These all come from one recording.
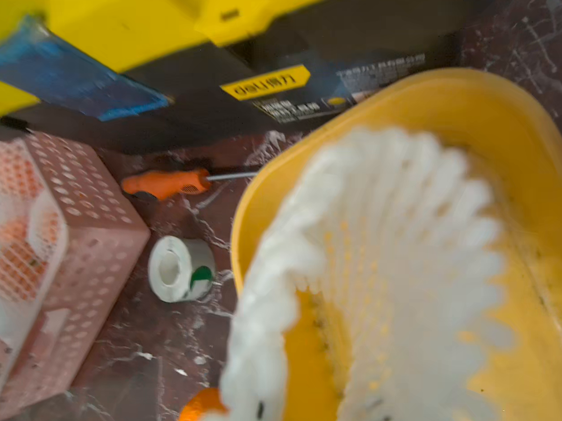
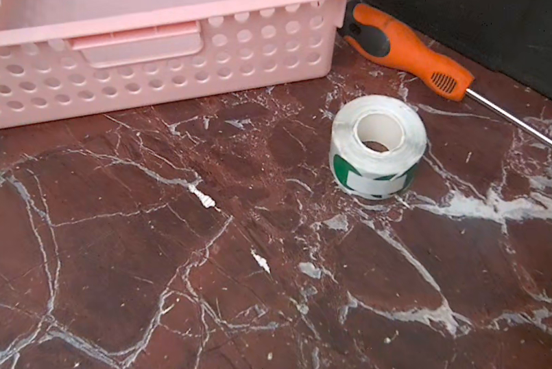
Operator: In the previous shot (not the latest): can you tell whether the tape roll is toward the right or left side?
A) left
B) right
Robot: A
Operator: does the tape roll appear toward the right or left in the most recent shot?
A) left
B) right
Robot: B
